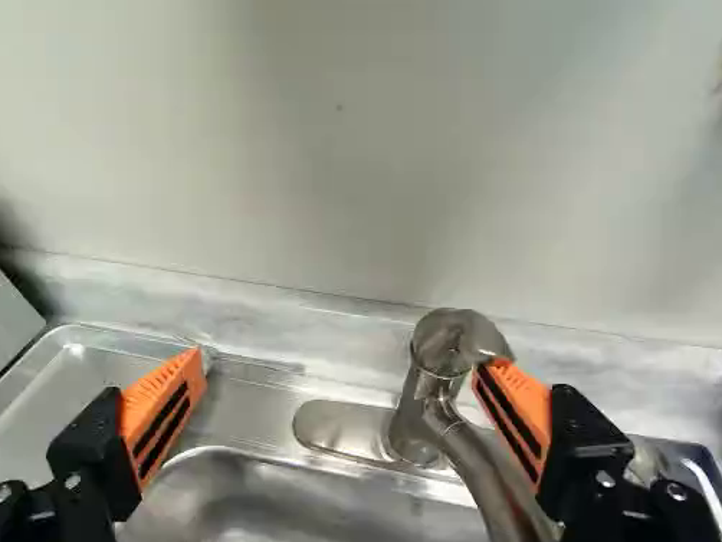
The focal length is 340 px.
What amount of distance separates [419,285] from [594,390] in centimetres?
22.8

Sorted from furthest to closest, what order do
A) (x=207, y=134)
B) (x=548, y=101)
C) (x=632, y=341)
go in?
(x=632, y=341)
(x=207, y=134)
(x=548, y=101)

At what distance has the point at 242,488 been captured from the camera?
0.380m

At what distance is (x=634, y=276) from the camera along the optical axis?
1.067 feet

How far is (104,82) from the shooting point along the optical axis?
0.878ft

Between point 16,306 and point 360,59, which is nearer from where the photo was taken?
point 360,59

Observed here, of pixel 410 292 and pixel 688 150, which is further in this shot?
pixel 410 292

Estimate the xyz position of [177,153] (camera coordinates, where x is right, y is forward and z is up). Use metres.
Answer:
(-0.168, 0.302, 0.108)

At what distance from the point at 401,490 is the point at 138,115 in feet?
1.390

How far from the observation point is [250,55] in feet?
0.801

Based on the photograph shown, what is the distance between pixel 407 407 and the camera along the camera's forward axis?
299mm

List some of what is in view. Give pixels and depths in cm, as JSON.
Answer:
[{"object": "faucet", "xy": [425, 401], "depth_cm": 27.4}]

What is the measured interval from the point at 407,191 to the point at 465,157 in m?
0.052

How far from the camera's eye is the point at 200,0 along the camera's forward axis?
22.5cm

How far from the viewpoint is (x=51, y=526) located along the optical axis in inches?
3.65

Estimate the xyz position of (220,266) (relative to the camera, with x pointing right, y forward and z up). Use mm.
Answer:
(-166, 392, 4)

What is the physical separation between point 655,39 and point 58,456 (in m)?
0.351

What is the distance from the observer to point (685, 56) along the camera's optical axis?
21.7cm
